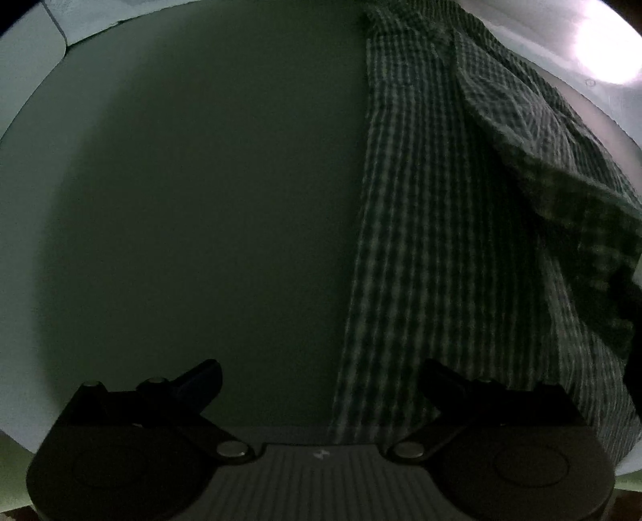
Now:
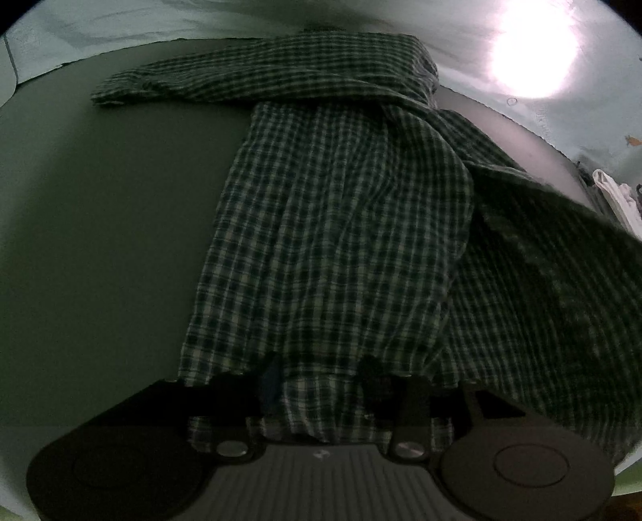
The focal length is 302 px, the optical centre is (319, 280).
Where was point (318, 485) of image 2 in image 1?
on the gripper
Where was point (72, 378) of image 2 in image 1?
[187, 360]
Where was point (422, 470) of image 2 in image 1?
on the gripper
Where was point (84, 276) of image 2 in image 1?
[194, 256]
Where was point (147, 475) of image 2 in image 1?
on the gripper
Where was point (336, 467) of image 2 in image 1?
on the gripper
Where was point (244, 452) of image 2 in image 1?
on the gripper
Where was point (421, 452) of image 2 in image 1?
on the gripper
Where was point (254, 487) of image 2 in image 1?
on the gripper
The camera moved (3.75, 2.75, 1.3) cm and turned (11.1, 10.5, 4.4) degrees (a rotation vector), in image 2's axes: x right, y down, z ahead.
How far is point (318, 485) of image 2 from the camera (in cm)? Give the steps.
Same point in image 1: it moves with the camera, so can't triangulate
Depth ≈ 4.8 cm
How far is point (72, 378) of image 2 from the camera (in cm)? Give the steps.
Same point in image 1: (187, 360)
Lens distortion: too large to triangulate
Depth ≈ 11.8 cm
